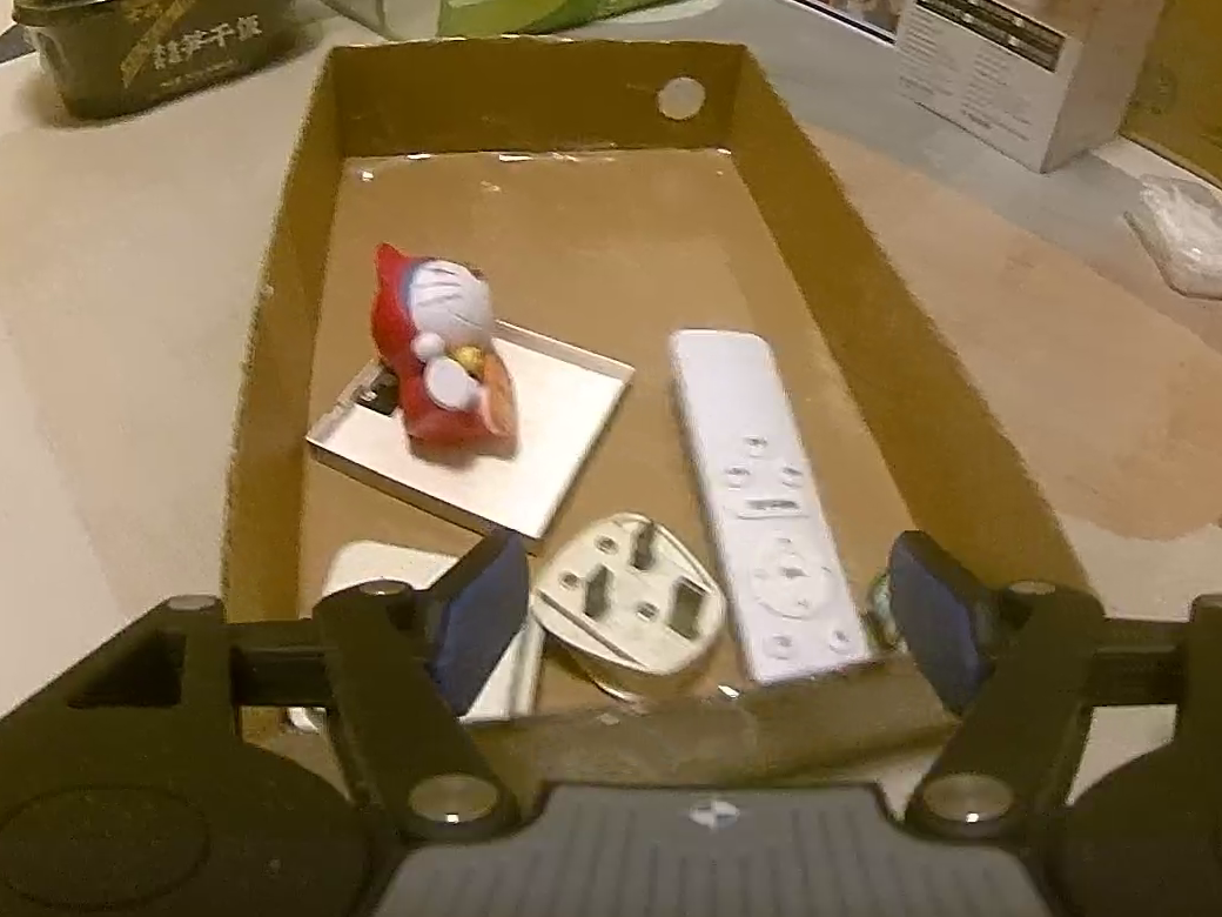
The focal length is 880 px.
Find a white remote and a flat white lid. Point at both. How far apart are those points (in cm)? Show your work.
White remote: at (760, 481), depth ≈ 28.1 cm
Flat white lid: at (549, 447), depth ≈ 29.5 cm
Offset across the image ≈ 7.2 cm
Depth offset = 29.5 − 28.1 = 1.4 cm
Straight-line distance = √(offset across the image² + depth offset²) = √(7.2² + 1.4²) = 7.3 cm
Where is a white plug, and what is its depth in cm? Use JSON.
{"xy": [630, 606], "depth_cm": 23.5}
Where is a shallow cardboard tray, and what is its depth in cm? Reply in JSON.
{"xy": [819, 176], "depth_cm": 36.3}
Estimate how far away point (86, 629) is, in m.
0.214
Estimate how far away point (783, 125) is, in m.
0.397
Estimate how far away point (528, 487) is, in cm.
28.1
